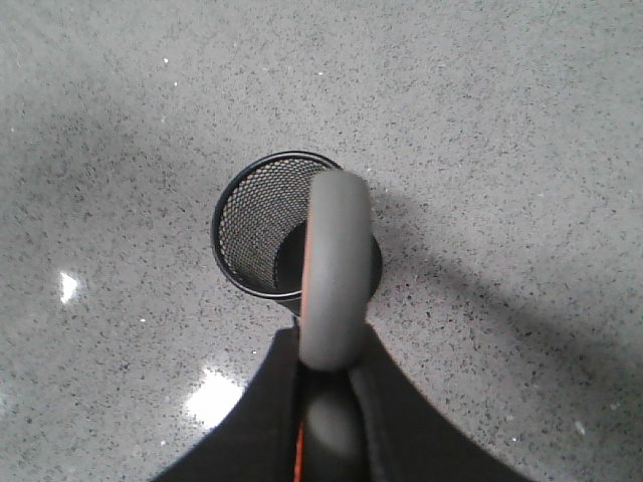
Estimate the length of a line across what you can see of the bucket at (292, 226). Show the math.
Physical size ~ 8.6 cm
Edges: (247, 292), (287, 152)
Size in the image = sqrt((287 - 247)**2 + (292 - 152)**2) = 146 px
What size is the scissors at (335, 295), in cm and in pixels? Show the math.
Physical size ~ 3.7 cm
Edges: (329, 370), (346, 172)
Size in the image = sqrt((346 - 329)**2 + (370 - 172)**2) = 199 px
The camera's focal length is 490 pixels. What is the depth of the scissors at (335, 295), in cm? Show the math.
Distance from the camera = focal length * physical size / size in the image = 490 * 3.7 / 199 = 9.1 cm
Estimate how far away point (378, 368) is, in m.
0.091
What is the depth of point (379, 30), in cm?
42.9
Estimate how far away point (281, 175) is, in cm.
30.9
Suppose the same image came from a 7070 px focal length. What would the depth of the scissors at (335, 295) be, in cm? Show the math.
Distance from the camera = focal length * physical size / size in the image = 7070 * 3.7 / 199 = 131.5 cm
